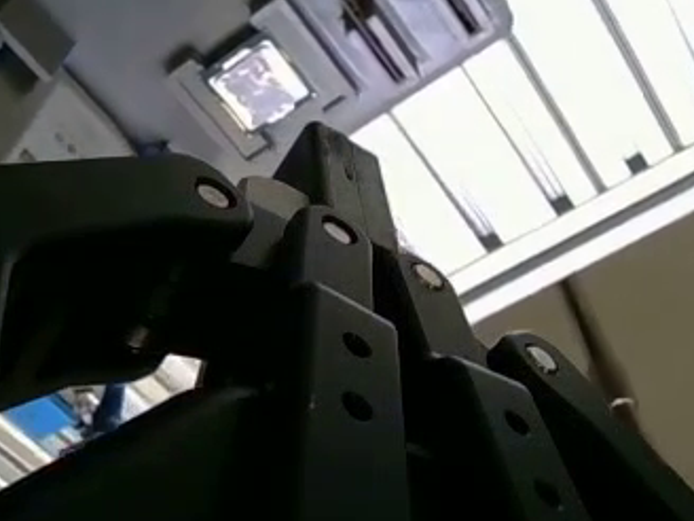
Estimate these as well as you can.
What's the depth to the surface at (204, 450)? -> 7.9 centimetres.
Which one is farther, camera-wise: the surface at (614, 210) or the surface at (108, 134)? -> The surface at (614, 210).
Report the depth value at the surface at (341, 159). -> 14.7 centimetres.
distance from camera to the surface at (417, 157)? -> 39.6 centimetres.
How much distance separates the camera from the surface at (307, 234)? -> 11.4 centimetres.
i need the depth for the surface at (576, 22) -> 36.1 centimetres.
